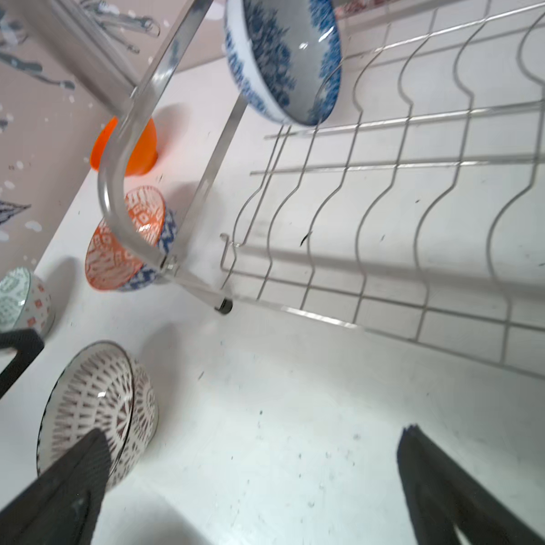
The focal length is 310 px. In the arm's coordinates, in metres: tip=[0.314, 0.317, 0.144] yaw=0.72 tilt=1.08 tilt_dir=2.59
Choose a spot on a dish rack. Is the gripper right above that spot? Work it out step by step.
Dish rack: pixel (471, 220)
Spot straight below the gripper: (350, 452)
Offset right in the picture ≈ 0.106 m
Offset up in the picture ≈ 0.127 m
Picture right, in the arm's axes = (cos(yaw), sin(yaw)) = (cos(0.72), sin(0.72)) = (0.752, 0.659)
Picture up, in the arm's axes = (-sin(yaw), cos(yaw)) = (-0.659, 0.752)
Move = offset right × picture right + offset up × picture up = 0.106 × (0.752, 0.659) + 0.127 × (-0.659, 0.752) = (-0.004, 0.165) m
Target = tip + move = (0.314, 0.317) + (-0.004, 0.165) = (0.310, 0.482) m
Length of the move = √((-0.004)² + 0.165²) = 0.165 m
Lined up (within 0.02 m)? 0.165 ≥ 0.02, so no
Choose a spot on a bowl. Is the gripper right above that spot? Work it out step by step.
Bowl: pixel (280, 35)
Spot straight below the gripper: (350, 452)
Offset right in the picture ≈ 0.014 m (measured in the arm's xy plane; from this camera angle, the point appears left of the landing spot)
Offset up in the picture ≈ 0.290 m
Picture right, in the arm's axes = (cos(yaw), sin(yaw)) = (cos(0.72), sin(0.72)) = (0.752, 0.659)
Picture up, in the arm's axes = (-sin(yaw), cos(yaw)) = (-0.659, 0.752)
Move = offset right × picture right + offset up × picture up = 0.014 × (0.752, 0.659) + 0.290 × (-0.659, 0.752) = (-0.181, 0.227) m
Target = tip + move = (0.314, 0.317) + (-0.181, 0.227) = (0.133, 0.544) m
Length of the move = √((-0.181)² + 0.227²) = 0.290 m
Lined up (within 0.02 m)? 0.290 ≥ 0.02, so no
